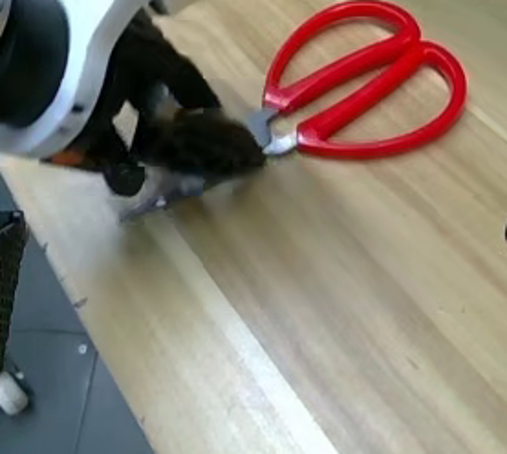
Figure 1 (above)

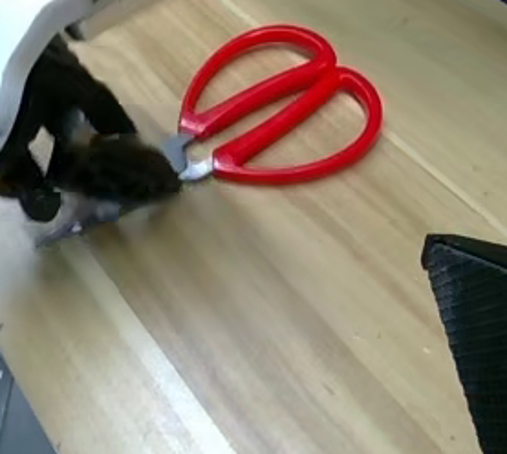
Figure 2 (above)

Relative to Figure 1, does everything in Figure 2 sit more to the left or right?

Left

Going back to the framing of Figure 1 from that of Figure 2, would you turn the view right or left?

Left

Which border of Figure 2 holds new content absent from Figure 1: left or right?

Right

